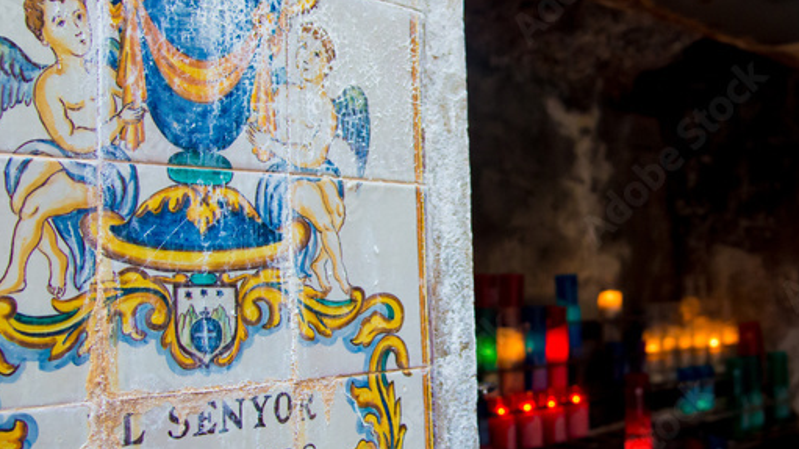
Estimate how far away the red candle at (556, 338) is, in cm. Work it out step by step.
Edge pixels: (557, 305), (557, 364)
Real size ≈ 16.9 cm
Size in the image = 364 - 305 = 59 px
Focal length ≈ 940 px
Depth = focal length * real size / size in the image = 940 * 16.9 / 59 = 269.3 cm
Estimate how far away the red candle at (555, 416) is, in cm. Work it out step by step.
Edge pixels: (553, 390), (556, 443)
Real size ≈ 14.9 cm
Size in the image = sqrt((556 - 553)^2 + (443 - 390)^2) = 53 px
Depth = focal length * real size / size in the image = 940 * 14.9 / 53 = 264.3 cm
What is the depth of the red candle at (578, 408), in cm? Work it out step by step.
Edge pixels: (577, 385), (578, 438)
Real size ≈ 15.2 cm
Size in the image = sqrt((578 - 577)^2 + (438 - 385)^2) = 53 px
Depth = focal length * real size / size in the image = 940 * 15.2 / 53 = 269.6 cm
